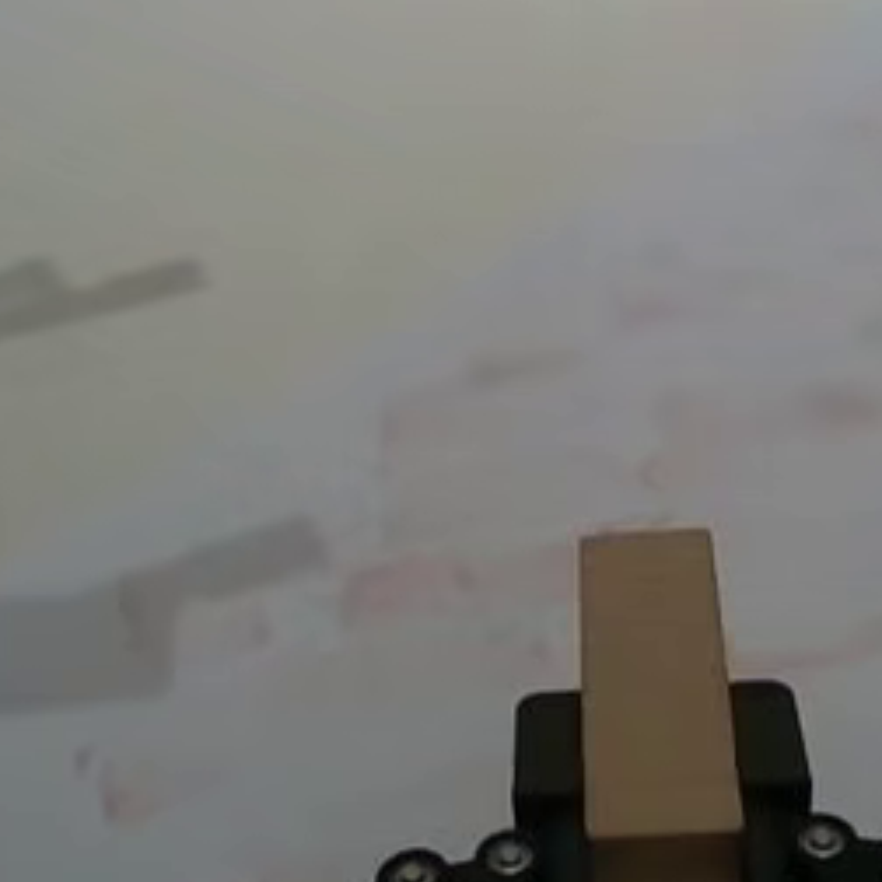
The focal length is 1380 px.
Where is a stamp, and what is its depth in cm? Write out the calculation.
Pixel: (652, 708)
Opposite edges: (584, 756), (738, 750)
Apparent size = √((738 - 584)² + (756 - 750)²) = 154 px
Actual size ≈ 1.8 cm
Distance from the camera = focal length · actual size / apparent size = 1380 · 1.8 / 154 = 16.1 cm
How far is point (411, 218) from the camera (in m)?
0.30
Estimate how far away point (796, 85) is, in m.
0.34
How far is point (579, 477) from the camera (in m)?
0.24
